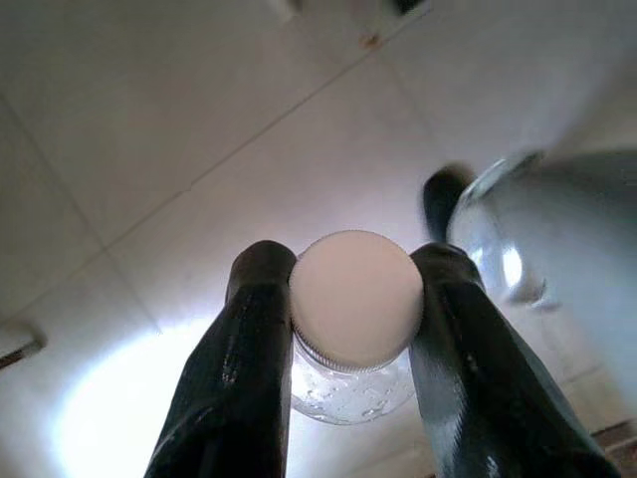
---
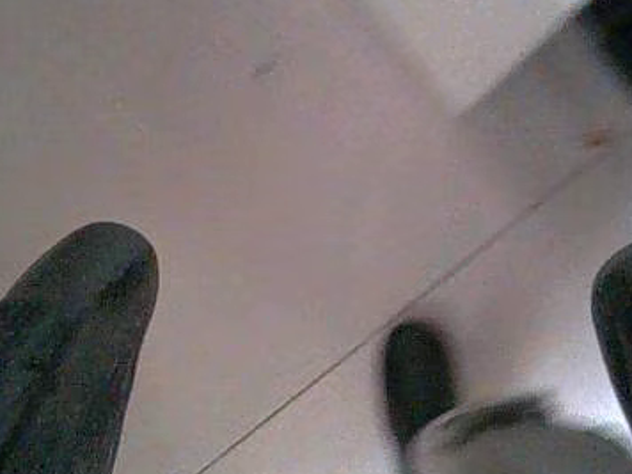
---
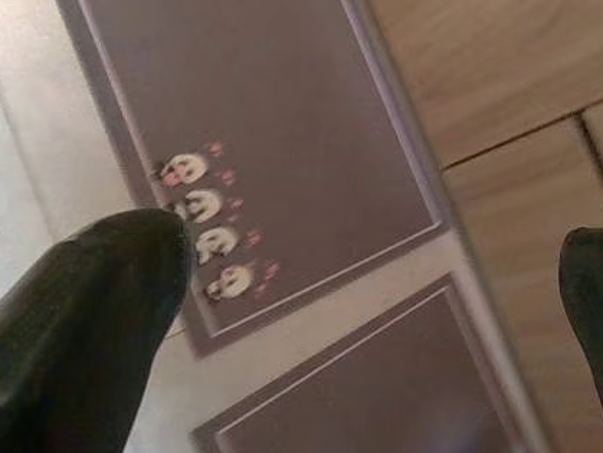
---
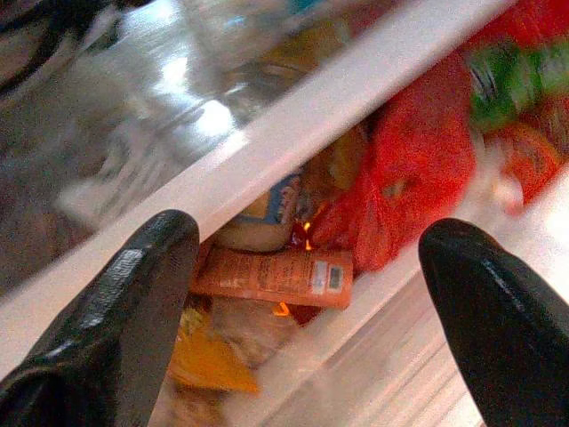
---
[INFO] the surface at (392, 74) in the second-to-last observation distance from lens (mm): 858
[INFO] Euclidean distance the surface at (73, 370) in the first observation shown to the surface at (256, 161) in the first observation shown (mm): 536
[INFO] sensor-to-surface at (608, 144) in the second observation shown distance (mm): 625
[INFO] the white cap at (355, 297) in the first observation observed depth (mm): 81
